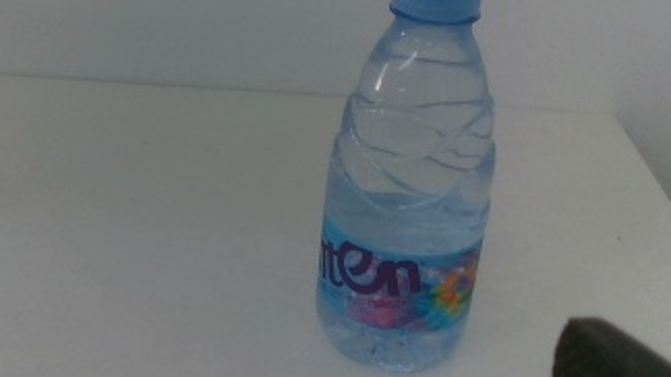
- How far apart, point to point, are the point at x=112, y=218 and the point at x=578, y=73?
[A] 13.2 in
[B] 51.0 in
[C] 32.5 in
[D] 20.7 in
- [A]
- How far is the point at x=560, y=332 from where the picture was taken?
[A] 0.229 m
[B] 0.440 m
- [B]
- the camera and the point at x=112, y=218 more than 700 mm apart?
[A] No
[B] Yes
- [A]
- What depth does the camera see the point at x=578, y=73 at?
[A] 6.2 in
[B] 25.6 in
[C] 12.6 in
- [B]
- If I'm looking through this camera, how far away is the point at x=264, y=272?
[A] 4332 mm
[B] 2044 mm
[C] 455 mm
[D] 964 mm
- [C]
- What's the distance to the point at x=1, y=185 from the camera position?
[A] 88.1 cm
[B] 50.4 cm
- [B]
